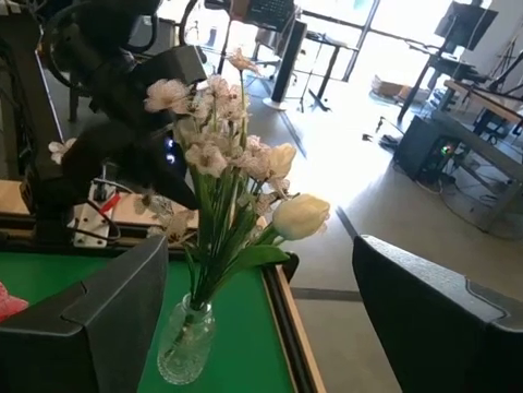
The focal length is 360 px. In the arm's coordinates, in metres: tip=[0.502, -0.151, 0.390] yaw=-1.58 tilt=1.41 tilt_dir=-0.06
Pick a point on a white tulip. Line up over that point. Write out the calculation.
White tulip: pixel (302, 216)
Going straight down, the gripper lands: below the image
Gap right in the image ≈ 0.060 m
Gap up in the image ≈ 0.141 m
Image right, in the arm's axes = (cos(yaw), sin(yaw)) = (cos(-1.58), sin(-1.58)) = (-0.009, -1.000)
Image up, in the arm's axes = (-sin(yaw), cos(yaw)) = (1.000, -0.009)
Move = gap right × image right + gap up × image up = 0.060 × (-0.009, -1.000) + 0.141 × (1.000, -0.009) = (0.140, -0.061) m
Goal = tip + move = (0.502, -0.151) + (0.140, -0.061) = (0.642, -0.212) m
Length of the move = √(0.140² + (-0.061)²) = 0.153 m
Lined up before moving (within 0.02 m)? 0.153 ≥ 0.02, so no
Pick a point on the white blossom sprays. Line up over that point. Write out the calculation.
White blossom sprays: pixel (217, 143)
Going straight down, the gripper lands: below the image
Gap right in the image ≈ -0.014 m
Gap up in the image ≈ 0.203 m
Image right, in the arm's axes = (cos(yaw), sin(yaw)) = (cos(-1.58), sin(-1.58)) = (-0.009, -1.000)
Image up, in the arm's axes = (-sin(yaw), cos(yaw)) = (1.000, -0.009)
Move = gap right × image right + gap up × image up = -0.014 × (-0.009, -1.000) + 0.203 × (1.000, -0.009) = (0.203, 0.012) m
Goal = tip + move = (0.502, -0.151) + (0.203, 0.012) = (0.705, -0.139) m
Length of the move = √(0.203² + 0.012²) = 0.203 m
Lined up before moving (within 0.02 m)? 0.203 ≥ 0.02, so no
